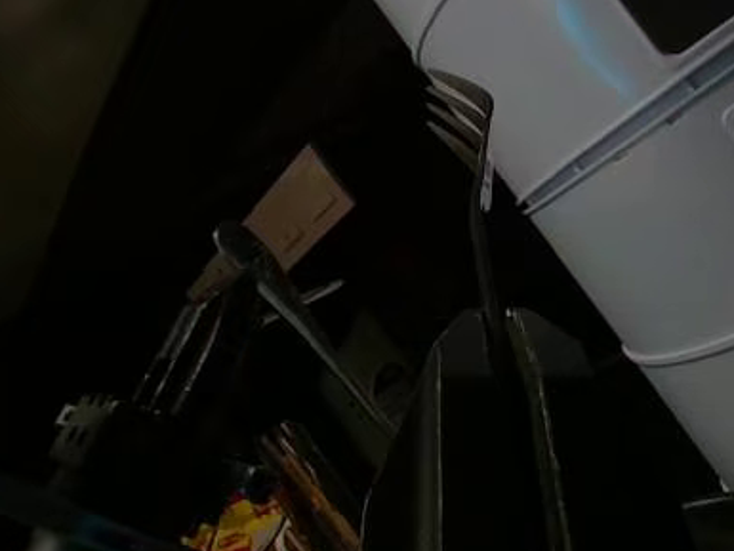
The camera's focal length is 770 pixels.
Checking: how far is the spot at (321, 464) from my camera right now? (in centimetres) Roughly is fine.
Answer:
59 centimetres
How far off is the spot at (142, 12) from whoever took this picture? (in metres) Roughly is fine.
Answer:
0.67 metres
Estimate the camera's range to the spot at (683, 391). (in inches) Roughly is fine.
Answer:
15 inches
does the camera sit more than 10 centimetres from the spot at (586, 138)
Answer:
yes
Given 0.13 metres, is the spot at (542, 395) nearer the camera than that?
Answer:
yes
